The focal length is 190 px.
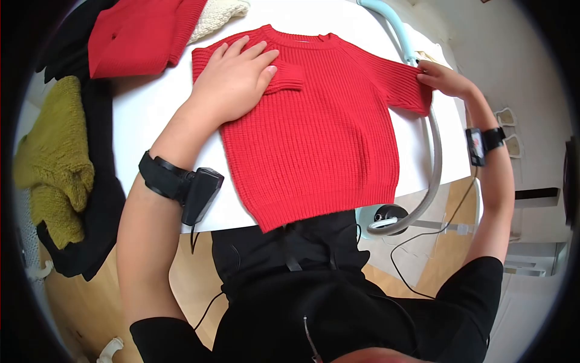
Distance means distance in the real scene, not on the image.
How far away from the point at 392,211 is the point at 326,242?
2.368 feet

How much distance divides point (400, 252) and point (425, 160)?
1067 mm

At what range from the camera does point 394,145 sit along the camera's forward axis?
307 mm

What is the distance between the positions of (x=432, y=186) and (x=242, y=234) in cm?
46.4

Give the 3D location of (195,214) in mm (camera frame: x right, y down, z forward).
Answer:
(-113, 35, 186)

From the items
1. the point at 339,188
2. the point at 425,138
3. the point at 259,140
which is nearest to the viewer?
the point at 259,140

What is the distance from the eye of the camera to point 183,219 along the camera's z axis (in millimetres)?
181

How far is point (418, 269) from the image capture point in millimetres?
1247

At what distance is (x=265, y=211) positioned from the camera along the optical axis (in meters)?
0.234

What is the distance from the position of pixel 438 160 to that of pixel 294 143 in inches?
13.44

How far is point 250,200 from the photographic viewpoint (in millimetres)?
225

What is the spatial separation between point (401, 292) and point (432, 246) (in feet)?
1.669

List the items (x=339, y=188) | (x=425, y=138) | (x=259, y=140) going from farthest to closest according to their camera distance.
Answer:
(x=425, y=138), (x=339, y=188), (x=259, y=140)

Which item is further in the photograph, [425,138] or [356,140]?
[425,138]

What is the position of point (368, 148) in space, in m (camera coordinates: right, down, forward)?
(0.117, -0.057, 0.279)

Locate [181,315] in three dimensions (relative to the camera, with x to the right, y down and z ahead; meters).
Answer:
(-0.151, 0.175, 0.162)

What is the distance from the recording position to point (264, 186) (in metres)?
0.241

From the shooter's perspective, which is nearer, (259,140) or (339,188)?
(259,140)

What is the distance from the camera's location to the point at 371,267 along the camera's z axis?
1.122 metres

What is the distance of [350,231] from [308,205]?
28.2 centimetres

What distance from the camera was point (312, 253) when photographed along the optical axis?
0.408 m

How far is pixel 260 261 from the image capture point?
386mm
